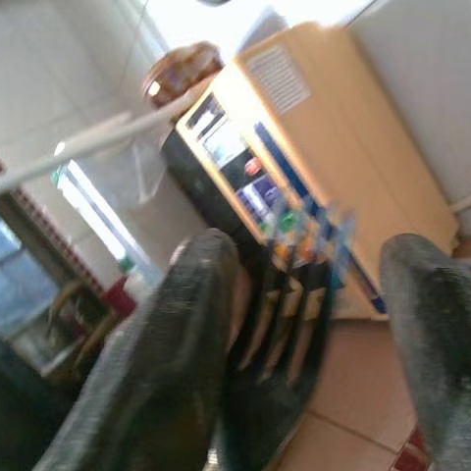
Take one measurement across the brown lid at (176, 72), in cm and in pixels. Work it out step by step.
Real span ≈ 11.1 cm
Opposite edges: (144, 95), (216, 46)
Span in the image = sqrt((216 - 144)^2 + (95 - 46)^2) = 87 px
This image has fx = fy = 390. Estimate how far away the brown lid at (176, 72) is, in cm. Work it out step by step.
Distance = focal length * real span / span in the image = 390 * 11.1 / 87 = 49.8 cm
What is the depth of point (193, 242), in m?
0.091
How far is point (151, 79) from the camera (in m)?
0.459
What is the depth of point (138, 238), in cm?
49.9
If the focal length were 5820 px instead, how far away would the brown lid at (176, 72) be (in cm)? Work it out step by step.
Distance = focal length * real span / span in the image = 5820 * 11.1 / 87 = 742.6 cm
